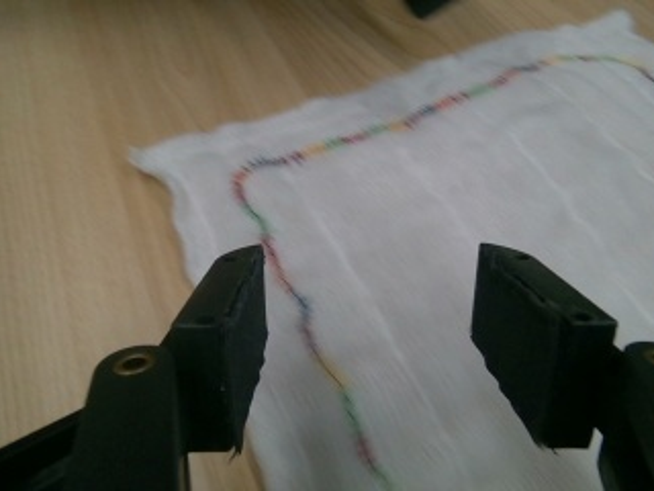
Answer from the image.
What depth does the camera see point (82,226) at?
(A) 260 millimeters
(B) 408 millimeters
(C) 642 millimeters
(D) 165 millimeters
=> (D)
For the log: distance between point (342,142) and point (125,138)?
(A) 57 millimeters
(B) 93 millimeters
(C) 36 millimeters
(D) 22 millimeters
=> (B)
How much deeper does point (342,142) sit in the image than point (452,322)?
(A) 24 millimeters
(B) 41 millimeters
(C) 14 millimeters
(D) 70 millimeters
=> (B)
Tell me how far into the scene point (452,299) sits, measured from the camera.
(A) 114 millimeters
(B) 161 millimeters
(C) 226 millimeters
=> (B)
What's the z-distance of point (530,43) from the camera?
(A) 593 millimeters
(B) 160 millimeters
(C) 248 millimeters
(D) 384 millimeters
=> (C)
I'd like the distance from the camera to point (125,138).
(A) 320 millimeters
(B) 188 millimeters
=> (B)
